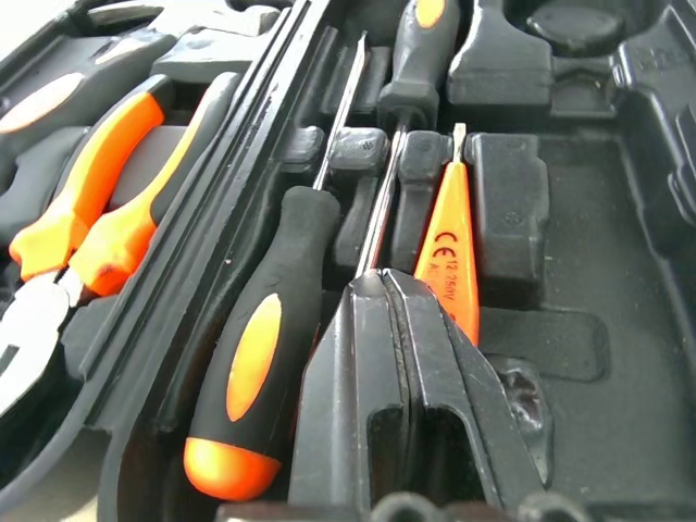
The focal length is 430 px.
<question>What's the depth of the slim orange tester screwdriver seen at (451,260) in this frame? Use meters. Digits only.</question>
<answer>0.111</answer>
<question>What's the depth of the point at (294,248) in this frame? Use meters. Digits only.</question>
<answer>0.118</answer>
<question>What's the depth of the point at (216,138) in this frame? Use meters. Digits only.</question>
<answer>0.143</answer>
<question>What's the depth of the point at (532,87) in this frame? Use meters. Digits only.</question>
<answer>0.148</answer>
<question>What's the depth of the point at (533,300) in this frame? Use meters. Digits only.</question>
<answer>0.114</answer>
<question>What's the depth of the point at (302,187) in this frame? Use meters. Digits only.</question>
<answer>0.131</answer>
